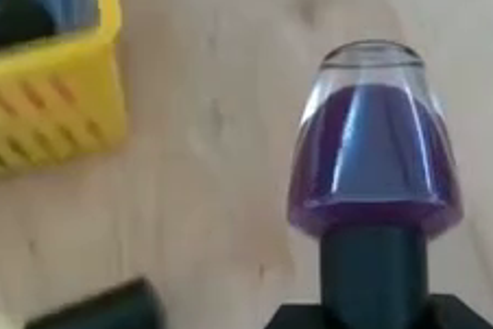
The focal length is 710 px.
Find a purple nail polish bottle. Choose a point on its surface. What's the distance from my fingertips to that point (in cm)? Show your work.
Where the fingertips would meet: at (379, 322), depth ≈ 11.0 cm
Purple nail polish bottle: at (374, 157), depth ≈ 10.0 cm
Ahead = object depth - fingertip depth = 10.0 - 11.0 = -1.0 cm
Right of the fingertips ≈ -0.2 cm
Down from the fingertips ≈ -2.5 cm
Distance = √(ahead² + right² + down²) = √((-1.0)² + (-0.2)² + (-2.5)²) = 2.7 cm
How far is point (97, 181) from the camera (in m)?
0.200
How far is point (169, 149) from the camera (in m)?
0.203
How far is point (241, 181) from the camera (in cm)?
19.6
